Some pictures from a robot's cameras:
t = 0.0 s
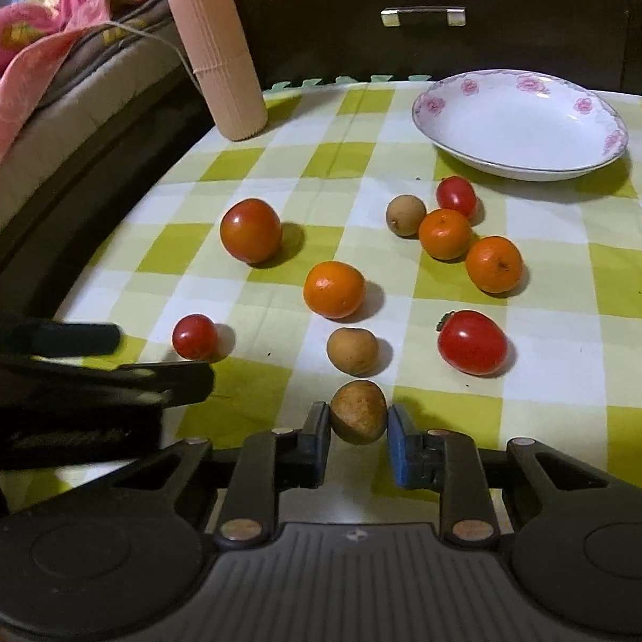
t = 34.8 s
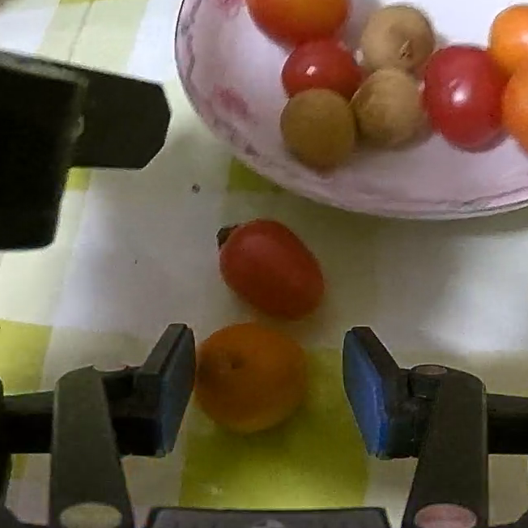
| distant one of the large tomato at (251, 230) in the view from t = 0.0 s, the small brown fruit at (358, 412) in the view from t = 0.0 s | The large tomato |
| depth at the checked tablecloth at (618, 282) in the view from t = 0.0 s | 8.1 in |
